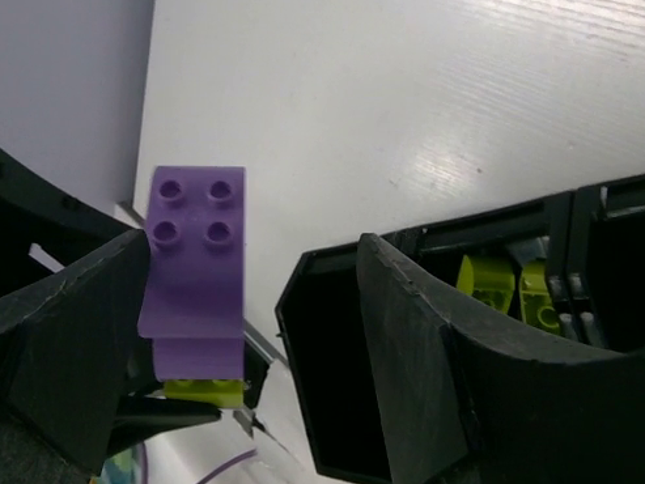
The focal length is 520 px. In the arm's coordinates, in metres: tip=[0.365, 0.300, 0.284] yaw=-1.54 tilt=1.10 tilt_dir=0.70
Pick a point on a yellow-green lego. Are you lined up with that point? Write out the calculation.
Yellow-green lego: pixel (225, 393)
Going straight down, the gripper lands at: (589, 181)
Gap right in the picture ≈ -0.046 m
Gap up in the picture ≈ -0.073 m
Picture right, in the arm's axes = (cos(yaw), sin(yaw)) = (cos(-1.54), sin(-1.54)) = (0.031, -1.000)
Picture up, in the arm's axes = (-sin(yaw), cos(yaw)) = (1.000, 0.031)
Move = gap right * picture right + gap up * picture up = -0.046 * (0.031, -1.000) + (-0.073) * (1.000, 0.031) = (-0.074, 0.044) m
Target = tip + move = (0.365, 0.300) + (-0.074, 0.044) = (0.291, 0.344) m
Distance to move = sqrt((-0.074)^2 + 0.044^2) = 0.086 m
Lined up (within 0.02 m)? 0.086 >= 0.02, so no
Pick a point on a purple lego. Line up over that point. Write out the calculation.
Purple lego: pixel (194, 304)
Going straight down, the gripper lands at: (589, 181)
Gap right in the picture ≈ -0.018 m
Gap up in the picture ≈ -0.021 m
Picture right, in the arm's axes = (cos(yaw), sin(yaw)) = (cos(-1.54), sin(-1.54)) = (0.031, -1.000)
Picture up, in the arm's axes = (-sin(yaw), cos(yaw)) = (1.000, 0.031)
Move = gap right * picture right + gap up * picture up = -0.018 * (0.031, -1.000) + (-0.021) * (1.000, 0.031) = (-0.022, 0.017) m
Target = tip + move = (0.365, 0.300) + (-0.022, 0.017) = (0.343, 0.317) m
Distance to move = sqrt((-0.022)^2 + 0.017^2) = 0.028 m
Lined up already (within 0.02 m)? 0.028 >= 0.02, so no
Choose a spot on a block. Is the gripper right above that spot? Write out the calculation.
Block: pixel (539, 314)
Going straight down, the gripper lands at: (589, 181)
Gap right in the picture ≈ -0.017 m
Gap up in the picture ≈ -0.084 m
Picture right, in the arm's axes = (cos(yaw), sin(yaw)) = (cos(-1.54), sin(-1.54)) = (0.031, -1.000)
Picture up, in the arm's axes = (-sin(yaw), cos(yaw)) = (1.000, 0.031)
Move = gap right * picture right + gap up * picture up = -0.017 * (0.031, -1.000) + (-0.084) * (1.000, 0.031) = (-0.085, 0.014) m
Target = tip + move = (0.365, 0.300) + (-0.085, 0.014) = (0.280, 0.314) m
Distance to move = sqrt((-0.085)^2 + 0.014^2) = 0.086 m
Lined up (within 0.02 m)? 0.086 >= 0.02, so no
